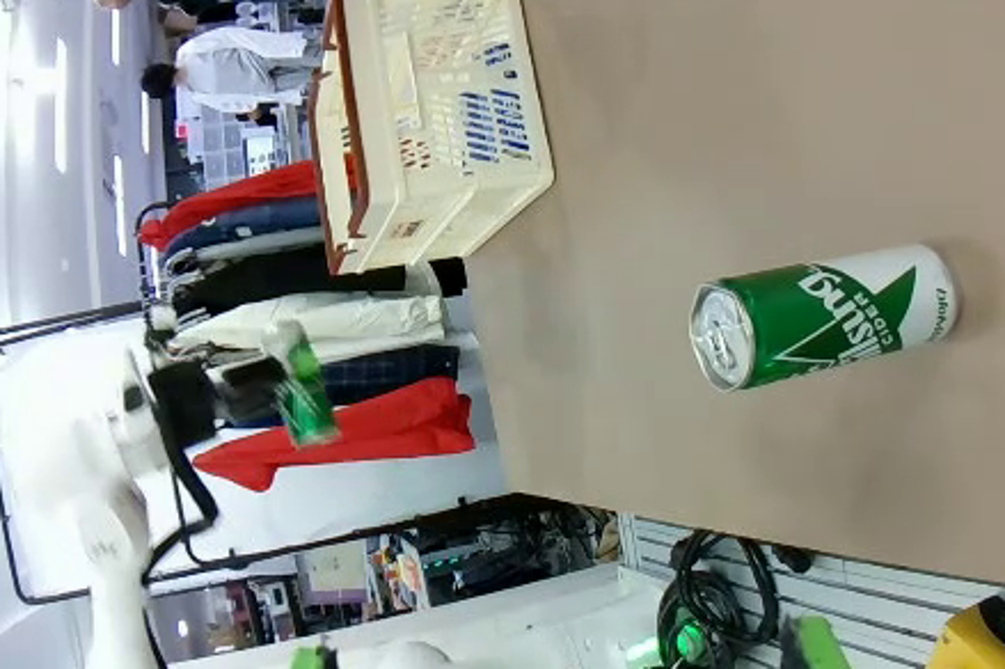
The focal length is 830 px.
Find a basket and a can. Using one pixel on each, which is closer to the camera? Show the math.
Basket: pixel (426, 104), depth: about 79.8 cm
Can: pixel (793, 321), depth: about 35.0 cm
Depths: 35.0 < 79.8
Closer: can
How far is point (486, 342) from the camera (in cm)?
119.6
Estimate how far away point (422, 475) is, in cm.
284.7
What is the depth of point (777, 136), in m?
0.503
